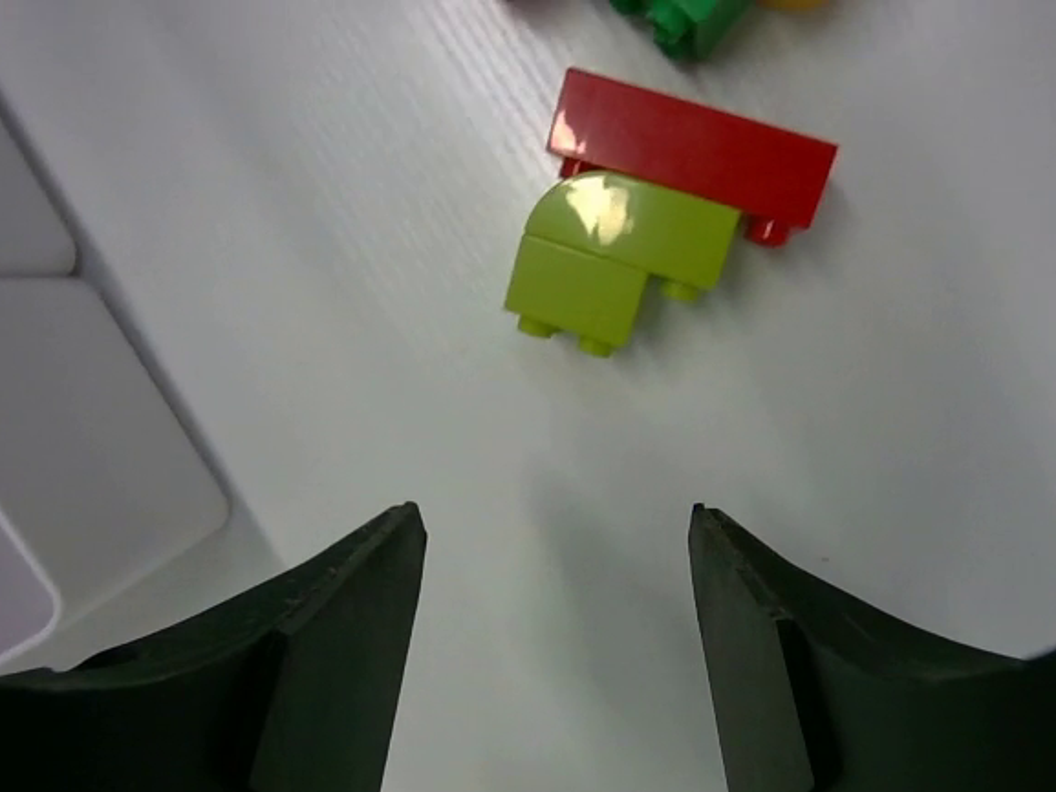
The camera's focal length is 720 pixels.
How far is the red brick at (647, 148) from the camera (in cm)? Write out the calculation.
Actual size ≈ 6.4 cm
Endpoints: (553, 121), (818, 199)
Size in the image = √((818 - 553)² + (199 - 121)²) = 276 px
Depth = focal length × actual size / size in the image = 720 × 6.4 / 276 = 16.7 cm
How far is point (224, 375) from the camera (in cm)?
22.8
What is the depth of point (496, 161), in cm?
20.0
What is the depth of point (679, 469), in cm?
21.1
